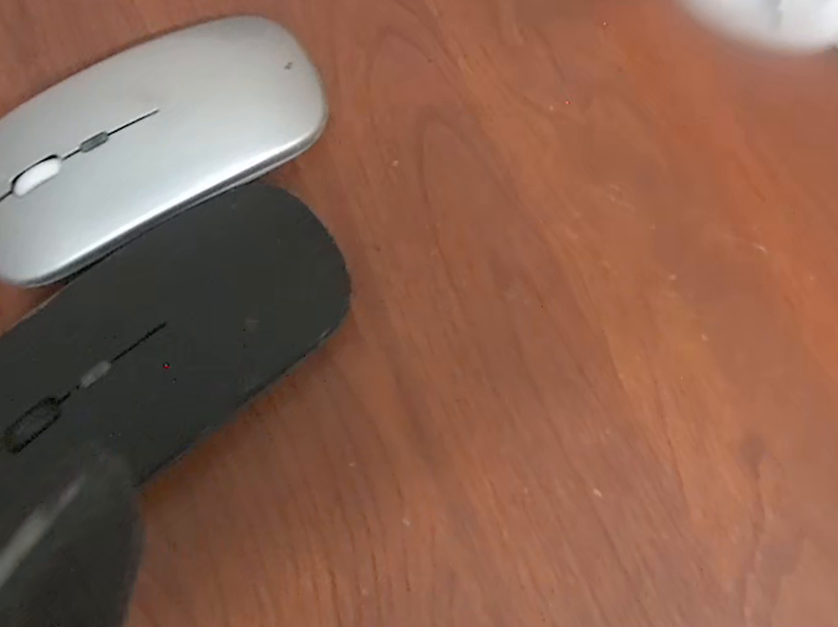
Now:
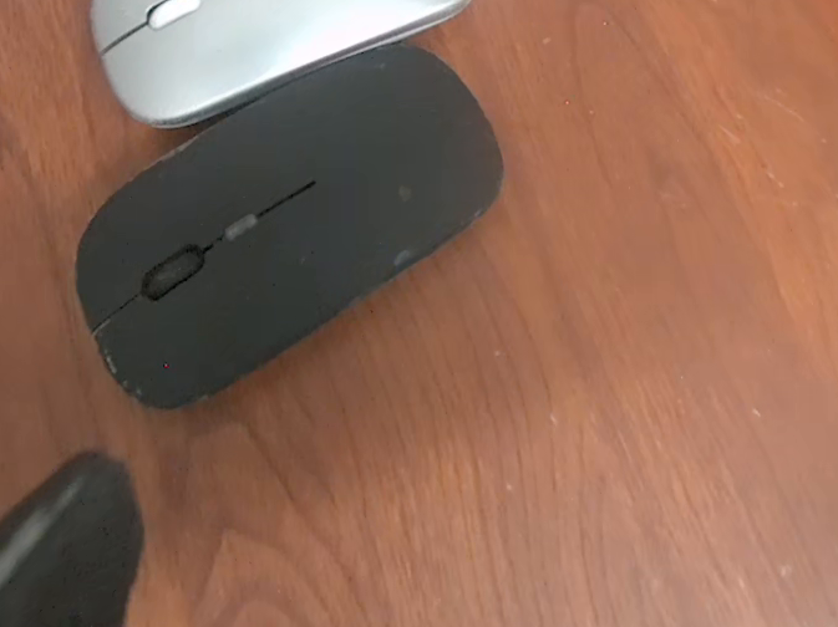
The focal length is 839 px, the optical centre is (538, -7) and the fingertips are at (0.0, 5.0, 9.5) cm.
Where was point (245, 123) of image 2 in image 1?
[103, 274]
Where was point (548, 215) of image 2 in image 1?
[399, 327]
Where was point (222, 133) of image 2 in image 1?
[81, 286]
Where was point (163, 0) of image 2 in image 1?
[26, 168]
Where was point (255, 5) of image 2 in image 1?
[114, 163]
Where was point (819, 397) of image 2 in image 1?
[656, 470]
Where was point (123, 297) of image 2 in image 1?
out of view
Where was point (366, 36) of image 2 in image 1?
[221, 179]
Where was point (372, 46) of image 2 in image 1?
[227, 188]
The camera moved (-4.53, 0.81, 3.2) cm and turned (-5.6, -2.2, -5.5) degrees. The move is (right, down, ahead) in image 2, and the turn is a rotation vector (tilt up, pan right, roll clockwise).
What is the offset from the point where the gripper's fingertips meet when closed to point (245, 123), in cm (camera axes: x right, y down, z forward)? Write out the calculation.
In image 1: (103, 274)
Lens distortion: small
With the camera's turn undone = (103, 274) rotated by (5.6, 2.2, 5.5) degrees = (133, 142)
Shift in x = 133 - 245 = -112 px
Pixels from centre = 133 - 538 = -405 px
Depth = (focal length · move right - pixels from centre · move ahead) / shift = (839 · (-4.53) - (-405) · 3.2) / (-112) = (-3800.67 - (-1296)) / (-112) = -2504.67 / (-112) = 22.4 cm
Right of the camera ≈ -7.8 cm
Down from the camera ≈ 3.2 cm
Offset = (right, down, depth) - fingertips = (-7.8, 3.2, 22.4) - (0.0, 5.0, 9.5) = (-7.8, -1.8, 12.9) cm
Between the fingers? no
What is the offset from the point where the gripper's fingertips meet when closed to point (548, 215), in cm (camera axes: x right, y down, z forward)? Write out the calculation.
In image 1: (399, 327)
Lens distortion: small
With the camera's turn undone = (399, 327) rotated by (5.6, 2.2, 5.5) degrees = (410, 221)
Shift in x = 410 - 548 = -138 px
Pixels from centre = 410 - 538 = -128 px
Depth = (focal length · move right - pixels from centre · move ahead) / shift = (839 · (-4.53) - (-128) · 3.2) / (-138) = (-3800.67 - (-409.6)) / (-138) = -3391.07 / (-138) = 24.6 cm
Right of the camera ≈ 0.3 cm
Down from the camera ≈ 6.1 cm
Offset = (right, down, depth) - fingertips = (0.3, 6.1, 24.6) - (0.0, 5.0, 9.5) = (0.3, 1.1, 15.1) cm
Between the fingers? no
